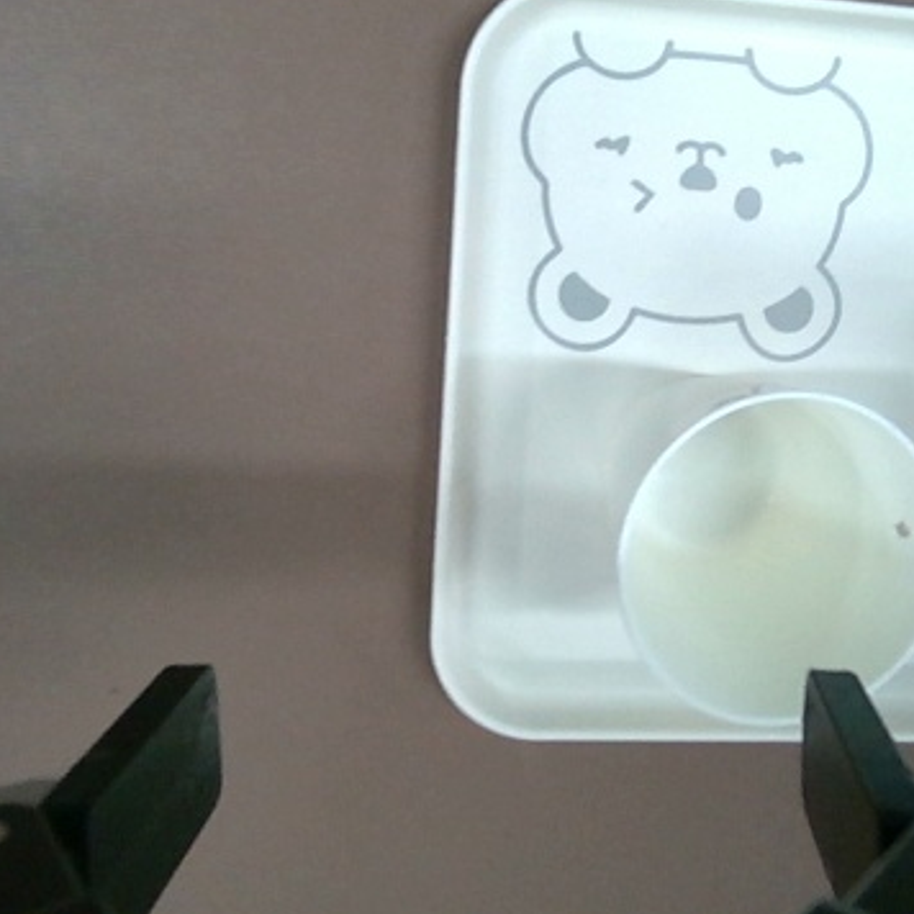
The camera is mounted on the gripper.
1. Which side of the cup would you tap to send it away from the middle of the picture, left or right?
left
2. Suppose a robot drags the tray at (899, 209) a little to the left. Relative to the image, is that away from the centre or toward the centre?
toward the centre
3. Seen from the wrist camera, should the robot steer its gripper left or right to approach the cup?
right
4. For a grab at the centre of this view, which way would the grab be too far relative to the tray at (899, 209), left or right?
left
